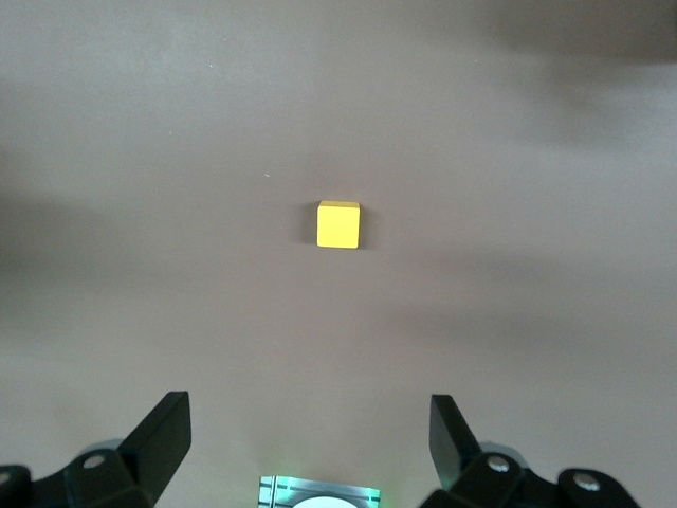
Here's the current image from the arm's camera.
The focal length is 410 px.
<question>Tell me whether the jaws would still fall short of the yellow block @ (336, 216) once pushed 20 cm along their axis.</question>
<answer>Yep.</answer>
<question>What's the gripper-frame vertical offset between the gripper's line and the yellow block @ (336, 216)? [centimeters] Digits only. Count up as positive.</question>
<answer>+6.8</answer>
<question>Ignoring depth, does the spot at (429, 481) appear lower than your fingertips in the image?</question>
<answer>Yep.</answer>
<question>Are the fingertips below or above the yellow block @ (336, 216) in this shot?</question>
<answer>Below.</answer>
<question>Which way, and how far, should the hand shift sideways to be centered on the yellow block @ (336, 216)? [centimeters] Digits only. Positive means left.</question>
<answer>-0.9</answer>
